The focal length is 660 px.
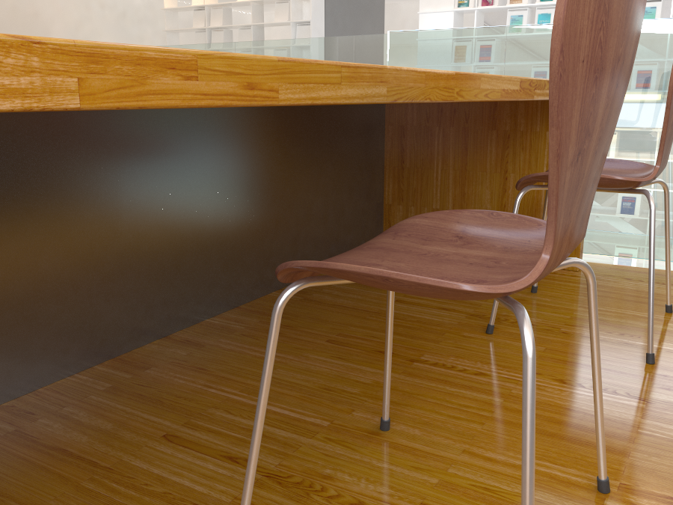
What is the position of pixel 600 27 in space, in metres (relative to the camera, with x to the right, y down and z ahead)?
(0.23, -0.19, 0.57)

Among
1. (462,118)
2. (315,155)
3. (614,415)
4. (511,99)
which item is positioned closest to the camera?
(614,415)

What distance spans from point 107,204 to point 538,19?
7.45 metres

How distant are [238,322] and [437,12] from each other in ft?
24.8

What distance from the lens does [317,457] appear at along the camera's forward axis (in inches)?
42.1

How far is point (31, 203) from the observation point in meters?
1.25

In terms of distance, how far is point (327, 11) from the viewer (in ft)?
31.7

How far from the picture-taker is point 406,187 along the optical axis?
246 centimetres

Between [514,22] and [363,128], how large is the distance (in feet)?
20.9

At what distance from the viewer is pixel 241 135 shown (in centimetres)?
176

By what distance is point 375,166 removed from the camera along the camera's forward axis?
243 cm

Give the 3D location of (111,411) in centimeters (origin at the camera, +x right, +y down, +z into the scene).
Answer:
(-42, 29, 122)

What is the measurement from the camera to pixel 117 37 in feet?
38.0

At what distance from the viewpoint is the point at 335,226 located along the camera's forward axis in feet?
7.34

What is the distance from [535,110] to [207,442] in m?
1.57

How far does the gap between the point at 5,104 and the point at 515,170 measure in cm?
200

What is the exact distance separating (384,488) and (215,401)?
0.42 m

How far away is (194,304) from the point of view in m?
1.68

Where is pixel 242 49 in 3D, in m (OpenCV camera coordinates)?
(-1.23, -2.67, 8.70)

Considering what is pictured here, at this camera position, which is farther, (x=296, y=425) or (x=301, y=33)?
(x=301, y=33)

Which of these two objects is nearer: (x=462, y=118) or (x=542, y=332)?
(x=542, y=332)

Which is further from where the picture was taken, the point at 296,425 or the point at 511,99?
the point at 511,99

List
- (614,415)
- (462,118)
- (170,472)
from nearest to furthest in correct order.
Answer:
(170,472) → (614,415) → (462,118)
